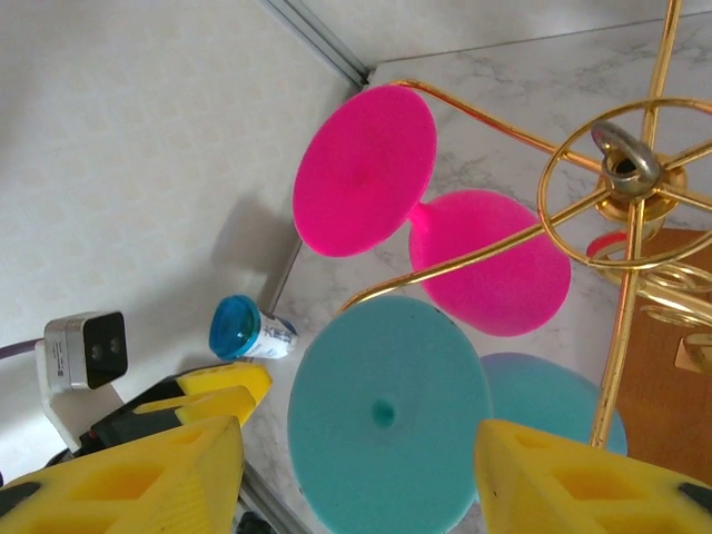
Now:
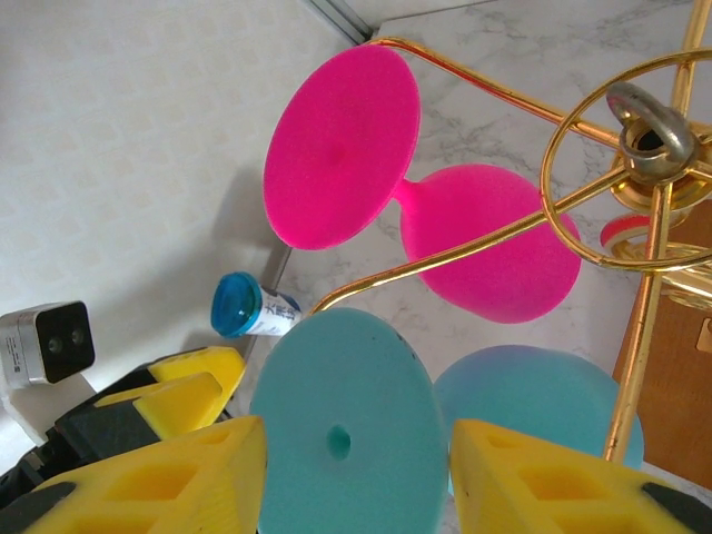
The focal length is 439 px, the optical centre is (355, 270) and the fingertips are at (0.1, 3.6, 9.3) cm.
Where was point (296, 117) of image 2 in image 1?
[323, 145]
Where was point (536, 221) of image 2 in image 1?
[533, 233]
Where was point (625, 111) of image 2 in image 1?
[606, 143]
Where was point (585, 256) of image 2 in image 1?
[576, 258]
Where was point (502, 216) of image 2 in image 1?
[501, 234]
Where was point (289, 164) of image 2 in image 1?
[317, 184]
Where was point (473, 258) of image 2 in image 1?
[476, 270]
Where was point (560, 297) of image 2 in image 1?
[551, 313]
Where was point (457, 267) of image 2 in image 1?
[461, 280]
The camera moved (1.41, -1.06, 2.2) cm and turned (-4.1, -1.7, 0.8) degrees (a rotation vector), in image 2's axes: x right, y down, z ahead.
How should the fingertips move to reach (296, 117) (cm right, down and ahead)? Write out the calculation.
Match in image 1: (323, 145)
Lens distortion: small
Corrected for the turn = (323, 145) rotated by (4.1, 1.7, -0.8) degrees = (333, 111)
Shift in x = 333 − 296 = 37 px
Pixels from centre = 333 − 355 = -22 px
Depth = (focal length × move right − pixels from centre × move ahead) / shift = (439 × 1.41 − (-22) × 2.2) / 37 = (618.99 − (-48.4)) / 37 = 667.39 / 37 = 18.0 cm
Right of the camera = (x − centre x) × depth / focal length = (296 − 355) × 18.0 / 439 = -2.4 cm
Down from the camera = (y − centre y) × depth / focal length = (117 − 270) × 18.0 / 439 = -6.3 cm
Offset = (right, down, depth) − fingertips = (-2.4, -6.3, 18.0) − (0.1, 3.6, 9.3) = (-2.5, -9.9, 8.7) cm
Would closing now pinch that exact spot? no
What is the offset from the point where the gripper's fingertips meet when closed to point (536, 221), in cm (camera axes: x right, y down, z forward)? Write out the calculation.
Match in image 1: (533, 233)
Lens distortion: small
Corrected for the turn = (533, 233) rotated by (4.1, 1.7, -0.8) degrees = (549, 198)
Shift in y = 198 − 221 = -23 px
Pixels from centre = 198 − 270 = -72 px
Depth = (focal length × move down − pixels from centre × move ahead) / shift = (439 × (-1.06) − (-72) × 2.2) / (-23) = (-465.34 − (-158.4)) / (-23) = -306.94 / (-23) = 13.3 cm
Right of the camera = (x − centre x) × depth / focal length = (536 − 355) × 13.3 / 439 = 5.5 cm
Down from the camera = (y − centre y) × depth / focal length = (221 − 270) × 13.3 / 439 = -1.5 cm
Offset = (right, down, depth) − fingertips = (5.5, -1.5, 13.3) − (0.1, 3.6, 9.3) = (5.4, -5.1, 4.0) cm
Would closing now pinch that exact spot? no
